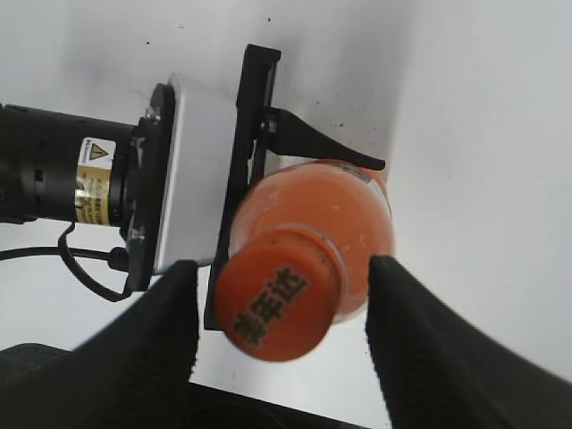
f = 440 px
What's the straight-line gap from fingertip to the orange cap? Report lengths in inches. -> 0.7 inches
